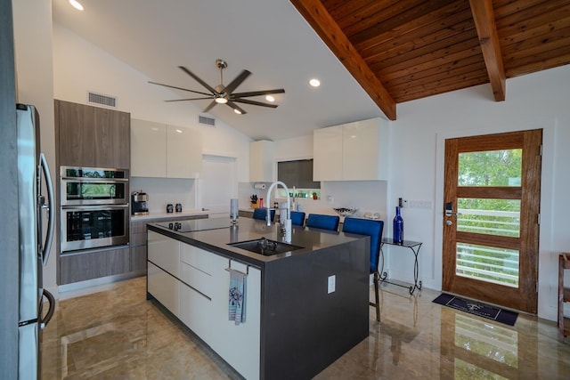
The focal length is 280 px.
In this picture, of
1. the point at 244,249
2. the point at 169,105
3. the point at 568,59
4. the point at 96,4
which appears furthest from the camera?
the point at 169,105

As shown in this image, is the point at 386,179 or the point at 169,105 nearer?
the point at 386,179

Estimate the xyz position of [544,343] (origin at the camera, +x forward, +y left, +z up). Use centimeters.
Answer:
(247, -233, -137)

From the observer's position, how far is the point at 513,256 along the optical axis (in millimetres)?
3168

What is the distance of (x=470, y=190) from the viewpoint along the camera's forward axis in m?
3.44

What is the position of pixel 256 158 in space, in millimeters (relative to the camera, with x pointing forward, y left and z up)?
(6020, 614, 682)

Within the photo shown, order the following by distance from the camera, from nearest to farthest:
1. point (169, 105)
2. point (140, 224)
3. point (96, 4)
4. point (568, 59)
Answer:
point (568, 59) → point (96, 4) → point (140, 224) → point (169, 105)

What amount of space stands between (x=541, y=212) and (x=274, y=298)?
10.2 feet

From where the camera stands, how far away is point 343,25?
2988 mm

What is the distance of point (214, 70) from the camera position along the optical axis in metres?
3.99

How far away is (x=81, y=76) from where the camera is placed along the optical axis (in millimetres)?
4094

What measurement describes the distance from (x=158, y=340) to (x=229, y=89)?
2558mm

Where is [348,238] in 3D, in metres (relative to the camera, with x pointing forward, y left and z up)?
(2.37, -0.55, -0.42)

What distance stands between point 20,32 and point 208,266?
11.3 ft

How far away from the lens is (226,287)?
1973 mm

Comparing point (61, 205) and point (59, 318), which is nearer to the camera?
point (59, 318)

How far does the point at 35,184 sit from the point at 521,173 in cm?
415

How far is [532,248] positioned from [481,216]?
1.86 feet

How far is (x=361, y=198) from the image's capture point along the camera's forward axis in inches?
179

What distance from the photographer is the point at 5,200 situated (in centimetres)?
100

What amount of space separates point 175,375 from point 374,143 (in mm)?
3542

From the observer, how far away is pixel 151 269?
3.18 m
